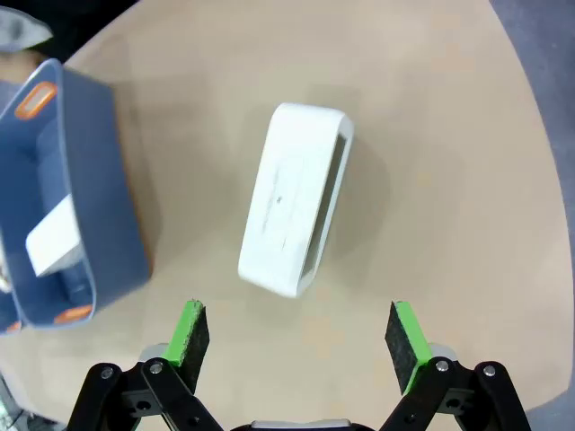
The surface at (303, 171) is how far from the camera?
about 8.5 inches
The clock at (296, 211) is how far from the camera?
about 8.6 inches
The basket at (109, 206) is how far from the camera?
about 12.0 inches
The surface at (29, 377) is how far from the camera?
about 20.1 inches
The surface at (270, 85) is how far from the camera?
about 11.4 inches
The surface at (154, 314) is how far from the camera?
about 14.0 inches
